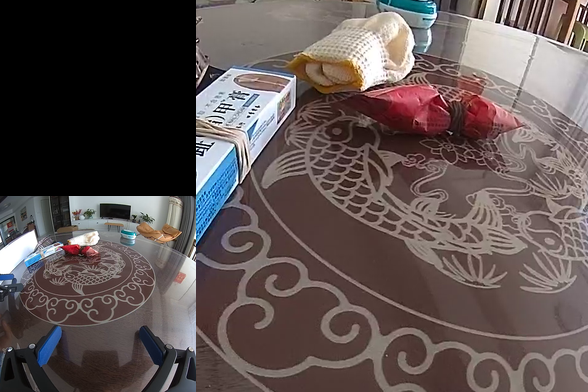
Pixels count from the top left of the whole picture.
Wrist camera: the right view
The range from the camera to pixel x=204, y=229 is 13.5 centimeters.
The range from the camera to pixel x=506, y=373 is 13.0 centimeters.
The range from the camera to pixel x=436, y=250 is 16.5 centimeters.
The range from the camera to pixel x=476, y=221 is 18.8 centimeters.
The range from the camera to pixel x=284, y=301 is 12.8 centimeters.
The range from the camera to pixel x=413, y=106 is 21.0 centimeters.
